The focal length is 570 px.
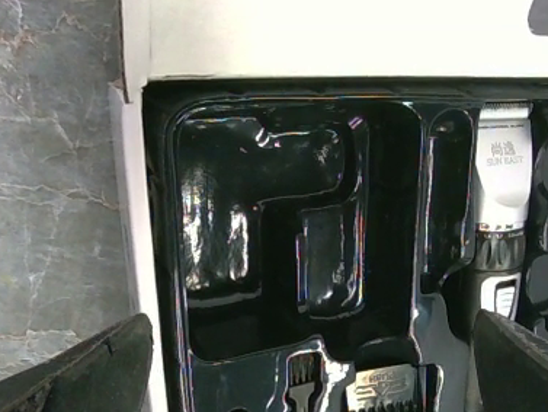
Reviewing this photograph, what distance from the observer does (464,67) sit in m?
0.220

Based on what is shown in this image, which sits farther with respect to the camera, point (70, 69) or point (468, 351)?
point (468, 351)

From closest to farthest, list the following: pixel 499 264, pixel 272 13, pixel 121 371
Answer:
pixel 121 371 → pixel 272 13 → pixel 499 264

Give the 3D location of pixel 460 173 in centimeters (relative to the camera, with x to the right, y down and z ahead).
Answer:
(8.2, -1.4, 24.8)

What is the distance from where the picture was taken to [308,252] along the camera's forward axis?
25.0cm

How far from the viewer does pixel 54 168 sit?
0.767 feet

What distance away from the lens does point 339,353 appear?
0.794ft

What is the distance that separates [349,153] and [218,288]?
83 millimetres

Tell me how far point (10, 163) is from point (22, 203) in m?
0.016

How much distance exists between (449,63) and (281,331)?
0.414 feet

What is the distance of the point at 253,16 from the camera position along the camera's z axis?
0.186m

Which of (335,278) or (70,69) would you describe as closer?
(70,69)

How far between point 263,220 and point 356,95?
0.214 feet

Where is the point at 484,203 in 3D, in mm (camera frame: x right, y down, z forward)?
(97, -1, 257)

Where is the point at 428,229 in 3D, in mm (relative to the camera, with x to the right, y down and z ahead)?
(68, 10, 249)

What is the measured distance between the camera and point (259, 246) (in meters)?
0.249

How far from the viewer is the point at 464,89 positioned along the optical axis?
0.238m

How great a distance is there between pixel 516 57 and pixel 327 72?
0.268ft

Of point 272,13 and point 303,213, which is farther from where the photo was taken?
point 303,213

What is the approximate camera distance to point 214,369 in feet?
0.707

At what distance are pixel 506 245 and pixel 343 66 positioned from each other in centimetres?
12.3

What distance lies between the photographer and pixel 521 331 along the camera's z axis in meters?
0.118

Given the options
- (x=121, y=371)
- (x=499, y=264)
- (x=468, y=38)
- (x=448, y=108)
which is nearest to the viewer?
(x=121, y=371)
